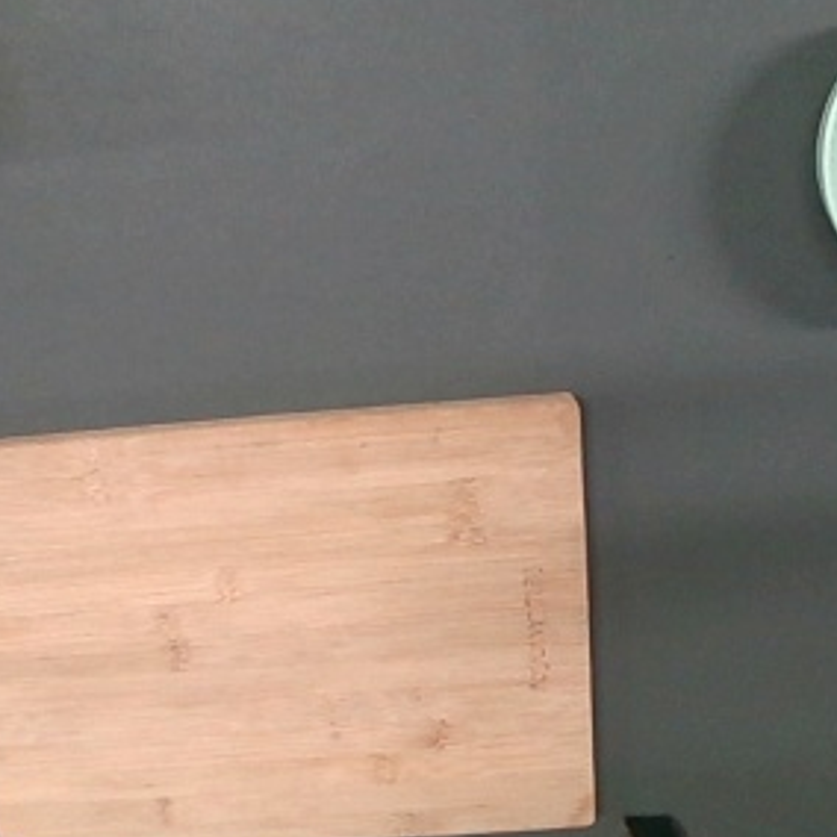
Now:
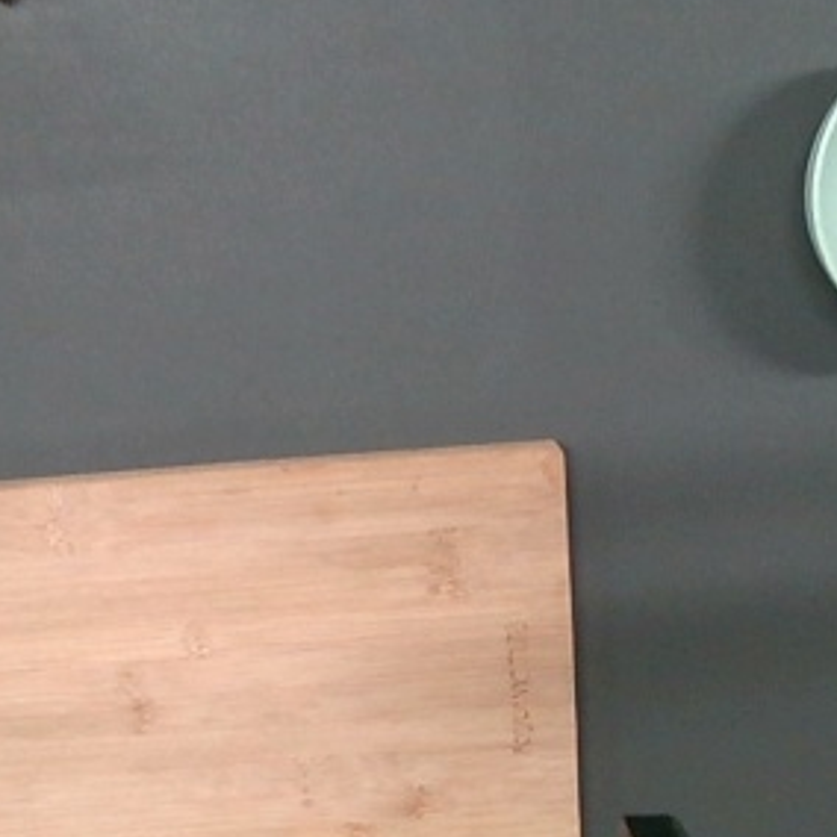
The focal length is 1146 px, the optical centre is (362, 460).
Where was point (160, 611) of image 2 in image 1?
[194, 557]
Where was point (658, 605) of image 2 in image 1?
[669, 549]
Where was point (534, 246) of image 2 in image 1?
[551, 204]
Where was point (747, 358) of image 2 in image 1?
[758, 312]
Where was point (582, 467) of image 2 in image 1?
[596, 417]
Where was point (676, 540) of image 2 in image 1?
[687, 488]
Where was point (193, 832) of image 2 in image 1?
[227, 762]
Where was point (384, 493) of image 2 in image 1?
[406, 445]
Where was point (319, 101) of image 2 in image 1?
[341, 65]
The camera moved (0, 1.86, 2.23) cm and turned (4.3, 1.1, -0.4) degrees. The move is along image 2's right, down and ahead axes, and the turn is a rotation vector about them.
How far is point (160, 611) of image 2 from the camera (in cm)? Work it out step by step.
Same point in image 1: (194, 557)
Lens distortion: small
Without the rotation = (194, 557) rotated by (-4.3, -1.1, 0.4) degrees = (169, 643)
Disparity in y = 643 - 611 = 32 px
Pixels from centre = 643 - 460 = 183 px
Depth = (focal length · move down - pixels from centre · move ahead) / disparity = (1146 · 1.86 - 183 · 2.23) / 32 = (2131.56 - 408.09) / 32 = 1723.47 / 32 = 53.9 cm
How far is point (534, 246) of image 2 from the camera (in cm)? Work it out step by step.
Same point in image 1: (551, 204)
Lens distortion: small
Without the rotation = (551, 204) rotated by (-4.3, -1.1, 0.4) degrees = (527, 295)
Disparity in y = 295 - 246 = 49 px
Pixels from centre = 295 - 460 = -165 px
Depth = (focal length · move down - pixels from centre · move ahead) / disparity = (1146 · 1.86 - (-165) · 2.23) / 49 = (2131.56 - (-367.95)) / 49 = 2499.51 / 49 = 51.0 cm
